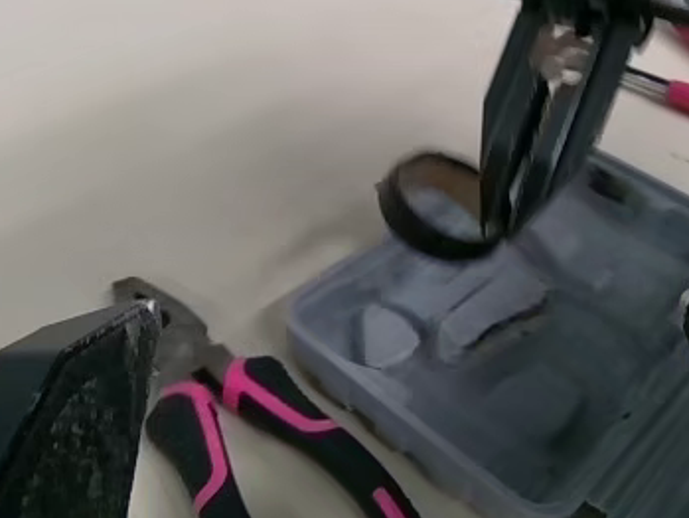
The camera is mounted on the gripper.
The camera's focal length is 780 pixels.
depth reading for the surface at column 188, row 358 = 25.8cm
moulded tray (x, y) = column 646, row 285
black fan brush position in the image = Not in this picture
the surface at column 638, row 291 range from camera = 30.9cm
